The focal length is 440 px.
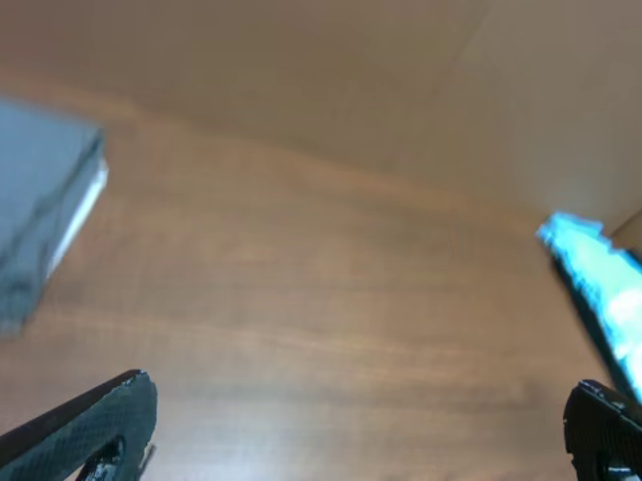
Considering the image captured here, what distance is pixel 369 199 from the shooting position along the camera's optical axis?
0.751m

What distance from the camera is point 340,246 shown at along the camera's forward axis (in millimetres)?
645

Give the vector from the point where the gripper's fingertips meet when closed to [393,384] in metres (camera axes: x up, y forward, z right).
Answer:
(-0.140, 0.423, 0.080)

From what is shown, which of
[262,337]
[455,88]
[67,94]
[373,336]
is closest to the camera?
[262,337]

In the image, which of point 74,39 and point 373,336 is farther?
point 74,39

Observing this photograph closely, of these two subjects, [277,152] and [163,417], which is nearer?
[163,417]

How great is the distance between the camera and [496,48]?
0.647m

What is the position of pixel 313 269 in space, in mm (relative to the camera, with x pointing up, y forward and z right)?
(-39, 596, -8)

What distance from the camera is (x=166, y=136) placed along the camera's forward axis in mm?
661

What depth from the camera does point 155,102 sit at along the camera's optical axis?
688mm

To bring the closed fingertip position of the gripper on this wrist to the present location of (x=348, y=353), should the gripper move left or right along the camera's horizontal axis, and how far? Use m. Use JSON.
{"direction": "right", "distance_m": 0.025}

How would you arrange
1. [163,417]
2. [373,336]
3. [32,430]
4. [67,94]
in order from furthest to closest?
[67,94] > [373,336] > [163,417] > [32,430]

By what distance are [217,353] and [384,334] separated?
0.215 m

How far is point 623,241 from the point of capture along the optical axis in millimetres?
1021

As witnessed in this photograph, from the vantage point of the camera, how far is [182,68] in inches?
25.52

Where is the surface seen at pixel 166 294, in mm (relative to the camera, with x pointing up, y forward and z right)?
(-59, 489, -166)

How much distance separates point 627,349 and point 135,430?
2.841 ft

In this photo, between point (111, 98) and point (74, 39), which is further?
point (111, 98)

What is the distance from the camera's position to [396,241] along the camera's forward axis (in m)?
0.705

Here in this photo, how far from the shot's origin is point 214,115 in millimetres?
713

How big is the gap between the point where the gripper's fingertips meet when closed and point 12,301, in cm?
39.2

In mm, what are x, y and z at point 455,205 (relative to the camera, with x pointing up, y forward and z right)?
(71, 852, 271)

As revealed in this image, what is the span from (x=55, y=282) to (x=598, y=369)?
77.9cm

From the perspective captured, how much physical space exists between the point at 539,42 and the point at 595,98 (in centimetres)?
18.2

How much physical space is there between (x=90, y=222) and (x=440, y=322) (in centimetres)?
46.6

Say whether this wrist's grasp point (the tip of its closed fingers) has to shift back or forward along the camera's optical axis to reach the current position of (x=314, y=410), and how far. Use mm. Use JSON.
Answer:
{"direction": "forward", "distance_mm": 366}

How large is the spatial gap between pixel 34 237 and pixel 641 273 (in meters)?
1.128
